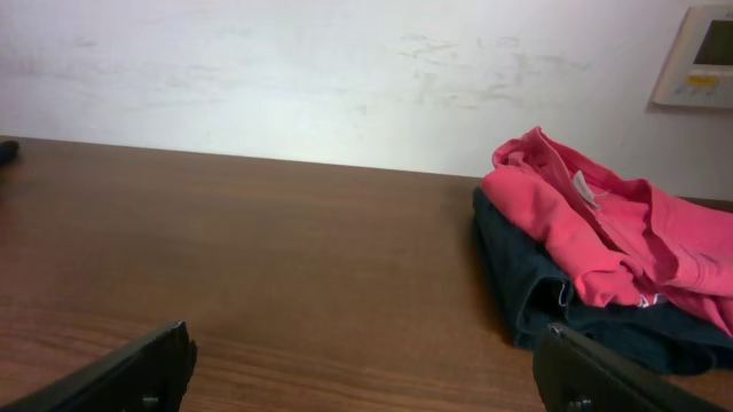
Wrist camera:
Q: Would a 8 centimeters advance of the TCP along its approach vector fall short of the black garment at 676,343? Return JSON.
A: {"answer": true}
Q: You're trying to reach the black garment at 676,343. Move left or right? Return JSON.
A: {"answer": "right"}
